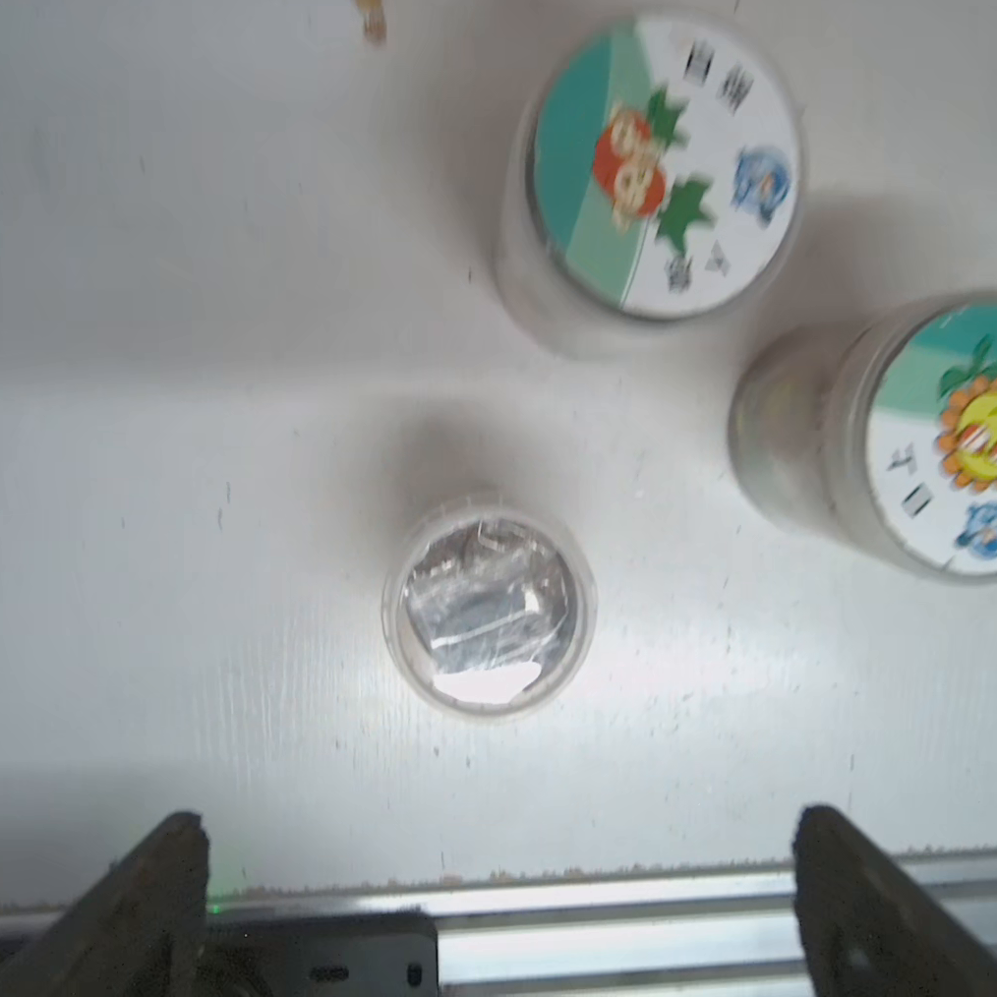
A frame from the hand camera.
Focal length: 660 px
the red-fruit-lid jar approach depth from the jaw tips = 13.3 cm
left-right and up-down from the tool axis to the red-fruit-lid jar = right by 5.3 cm, up by 7.1 cm
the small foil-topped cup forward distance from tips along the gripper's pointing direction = 10.7 cm
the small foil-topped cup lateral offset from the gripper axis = right by 0.6 cm
